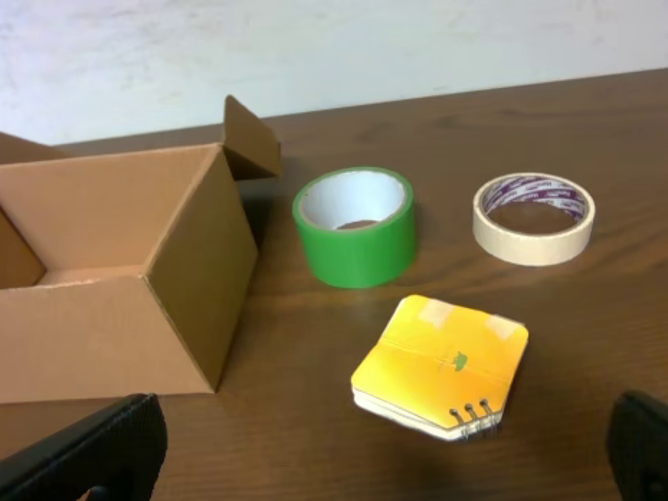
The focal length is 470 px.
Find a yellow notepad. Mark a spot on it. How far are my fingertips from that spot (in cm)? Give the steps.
Where the fingertips would meet: at (382, 428), depth ≈ 9.5 cm
Yellow notepad: at (434, 376), depth ≈ 26.0 cm
Forward = object depth - fingertip depth = 26.0 - 9.5 = 16.5 cm
Right of the fingertips ≈ 2.9 cm
Down from the fingertips ≈ 3.2 cm
Straight-line distance = sqrt(forward^2 + right^2 + down^2) = sqrt(16.5^2 + 2.9^2 + 3.2^2) = 17.1 cm
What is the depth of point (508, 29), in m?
0.551
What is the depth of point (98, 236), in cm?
37.5
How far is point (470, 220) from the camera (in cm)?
39.0
